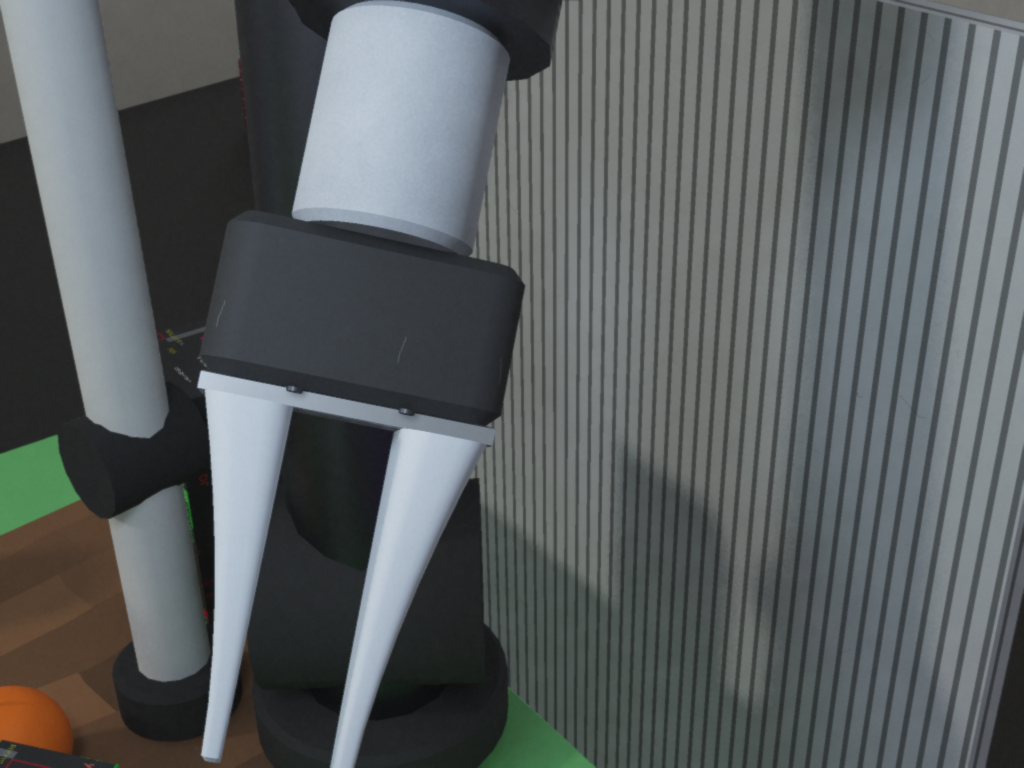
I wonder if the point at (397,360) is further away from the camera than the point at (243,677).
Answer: Nope
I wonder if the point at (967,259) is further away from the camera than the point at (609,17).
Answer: Nope
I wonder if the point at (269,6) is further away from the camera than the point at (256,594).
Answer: Nope
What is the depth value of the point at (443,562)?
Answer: 0.675 m
